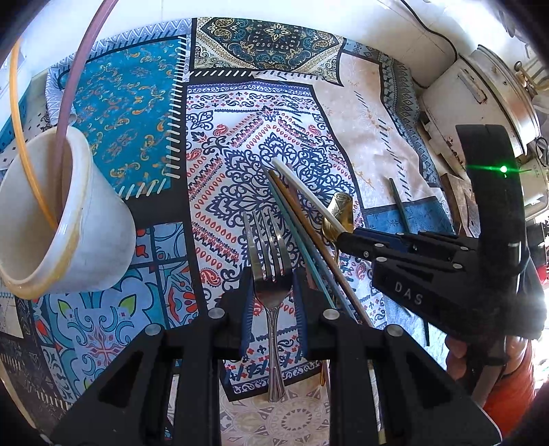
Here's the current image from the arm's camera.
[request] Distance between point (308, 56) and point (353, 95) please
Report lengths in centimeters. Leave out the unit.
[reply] 10.1
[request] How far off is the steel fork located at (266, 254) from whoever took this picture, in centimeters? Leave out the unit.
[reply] 12.2
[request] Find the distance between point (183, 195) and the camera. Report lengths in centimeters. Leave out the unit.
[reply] 16.5
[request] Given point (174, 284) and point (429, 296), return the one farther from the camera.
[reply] point (174, 284)
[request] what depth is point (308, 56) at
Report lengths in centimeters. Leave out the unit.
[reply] 27.0
